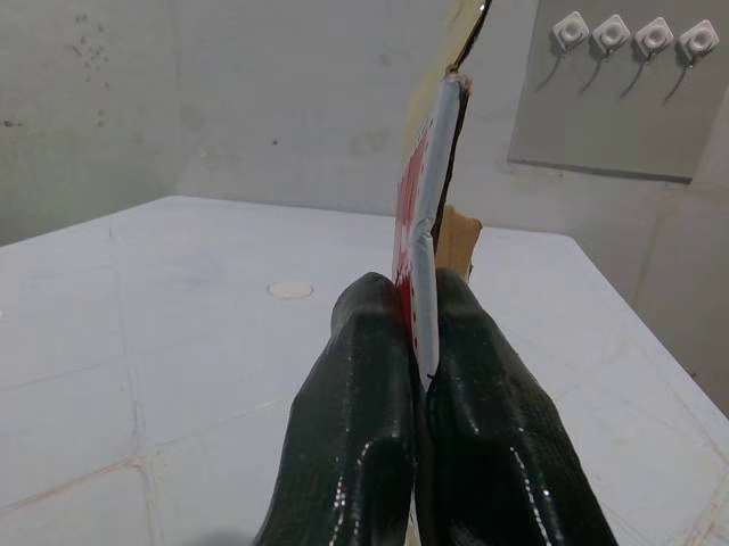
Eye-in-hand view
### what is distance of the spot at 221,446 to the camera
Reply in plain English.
That's 26.9 centimeters.

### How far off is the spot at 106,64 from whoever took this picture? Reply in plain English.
85.6 centimeters.

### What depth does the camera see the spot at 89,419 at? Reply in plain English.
The camera is 28.2 centimeters from the spot at 89,419.

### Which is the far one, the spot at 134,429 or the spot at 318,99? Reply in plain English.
The spot at 318,99 is further away.

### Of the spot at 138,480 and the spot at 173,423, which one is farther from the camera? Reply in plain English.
It would be the spot at 173,423.

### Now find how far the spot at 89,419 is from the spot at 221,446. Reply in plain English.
8.7 centimeters or so.

